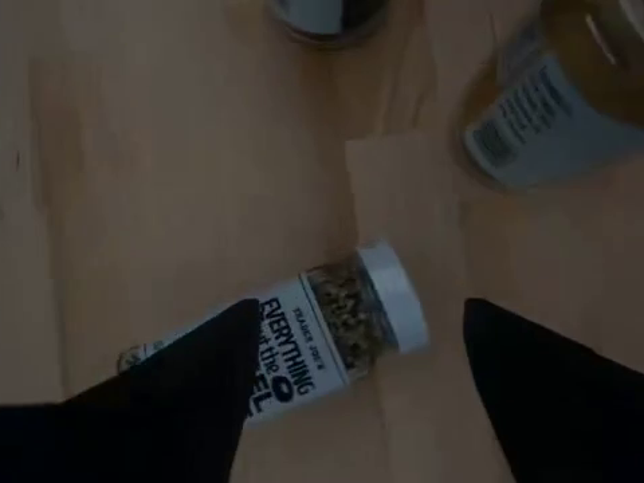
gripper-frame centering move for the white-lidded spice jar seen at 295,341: left: 0.8 in and down: 1.1 in
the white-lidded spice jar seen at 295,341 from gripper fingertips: 2.0 in
